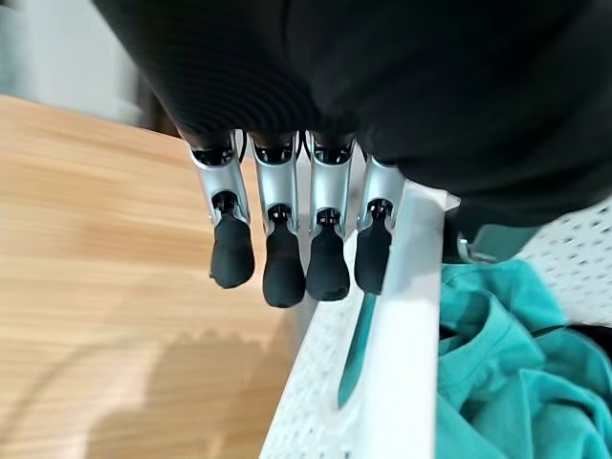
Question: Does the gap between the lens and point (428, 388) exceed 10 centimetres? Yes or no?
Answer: No.

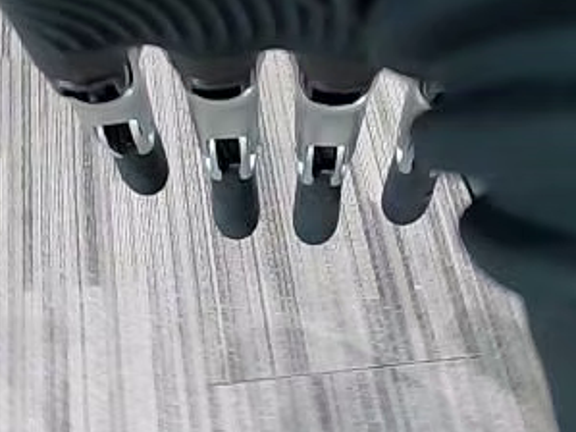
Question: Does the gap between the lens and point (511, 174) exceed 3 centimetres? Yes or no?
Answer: Yes.

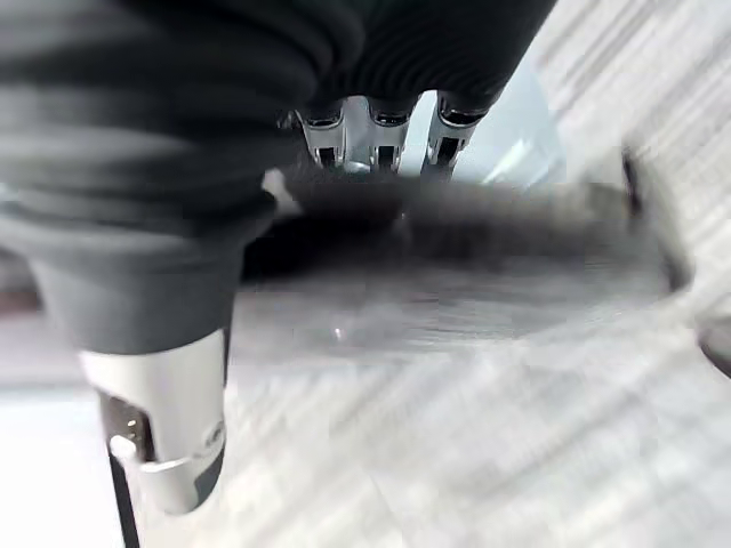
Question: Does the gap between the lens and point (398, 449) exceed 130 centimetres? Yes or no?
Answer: No.

